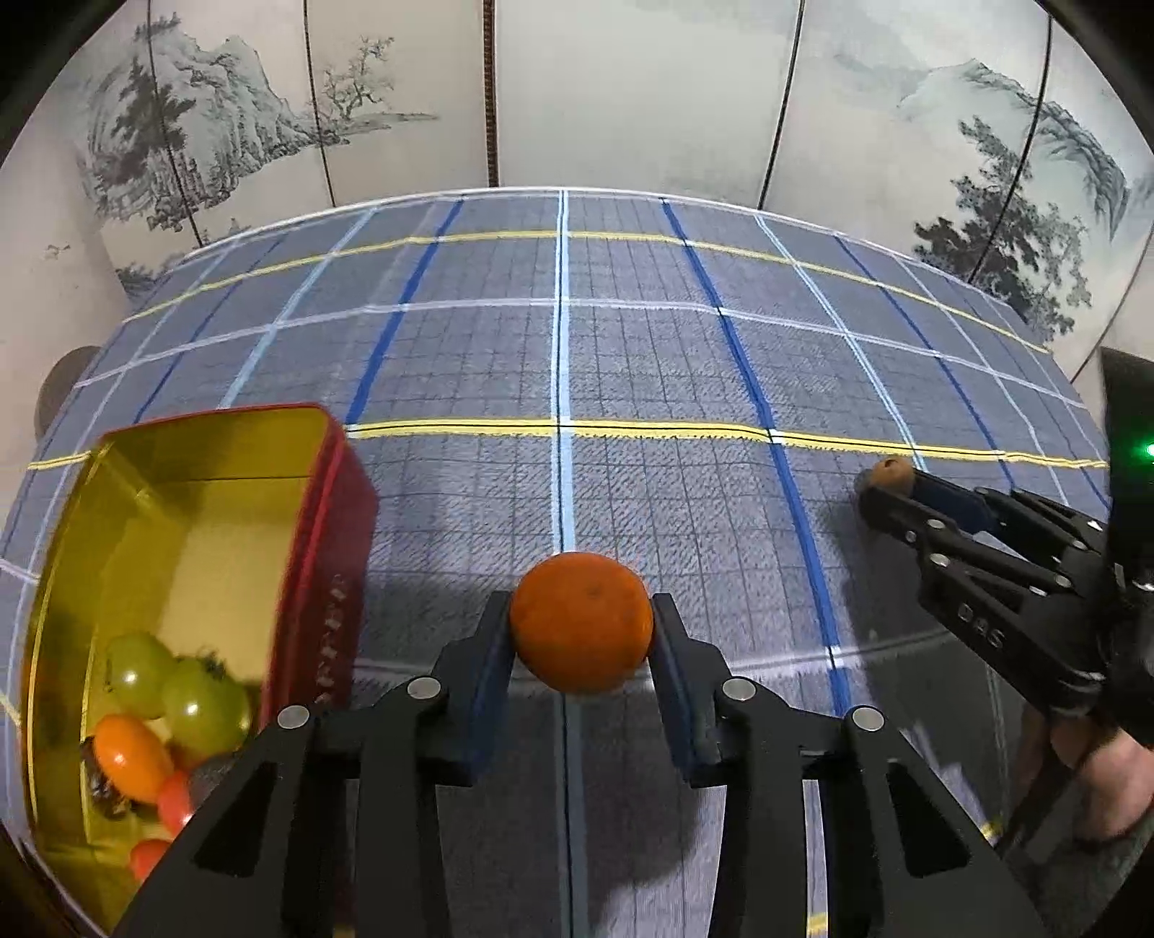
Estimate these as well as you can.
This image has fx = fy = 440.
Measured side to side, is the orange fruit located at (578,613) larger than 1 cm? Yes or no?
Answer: Yes
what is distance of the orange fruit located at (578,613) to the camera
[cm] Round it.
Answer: 10 cm
